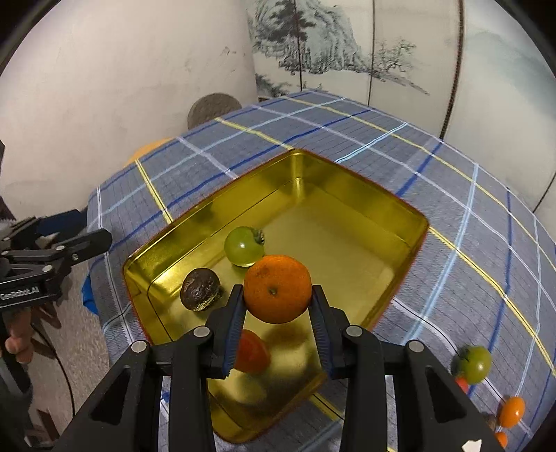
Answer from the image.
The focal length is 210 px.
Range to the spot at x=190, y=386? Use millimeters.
48 mm
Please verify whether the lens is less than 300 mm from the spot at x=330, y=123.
nope
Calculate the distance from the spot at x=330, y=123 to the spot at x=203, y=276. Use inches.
15.5 in
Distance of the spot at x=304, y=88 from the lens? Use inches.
44.9 in
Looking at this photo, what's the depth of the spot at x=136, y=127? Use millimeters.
1126 mm
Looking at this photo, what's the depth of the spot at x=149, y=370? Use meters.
0.055 m
